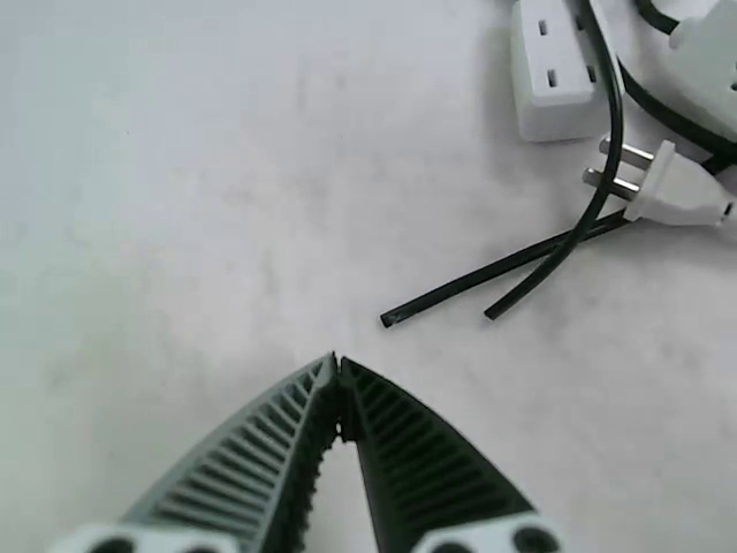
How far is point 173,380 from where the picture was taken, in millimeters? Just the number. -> 155
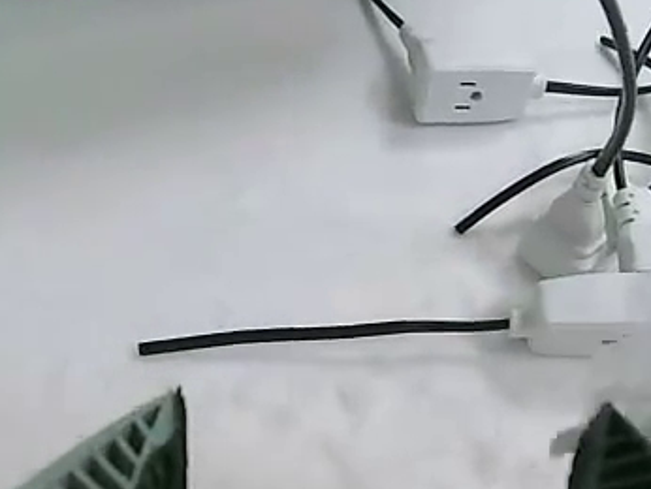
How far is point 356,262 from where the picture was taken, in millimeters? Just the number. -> 297
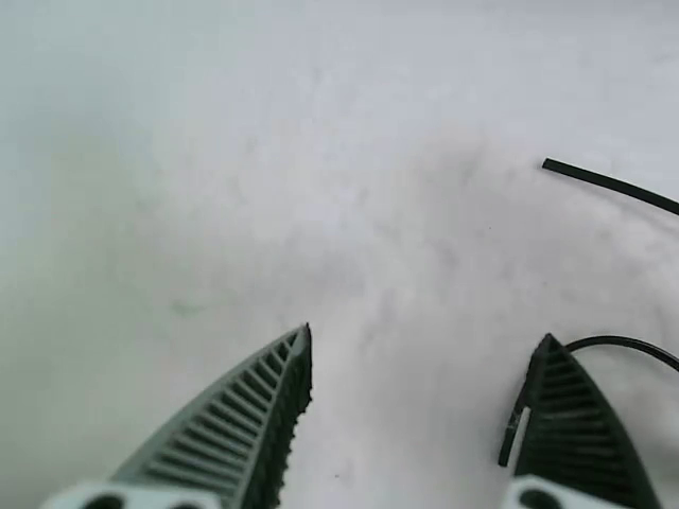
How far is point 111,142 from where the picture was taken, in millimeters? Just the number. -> 188
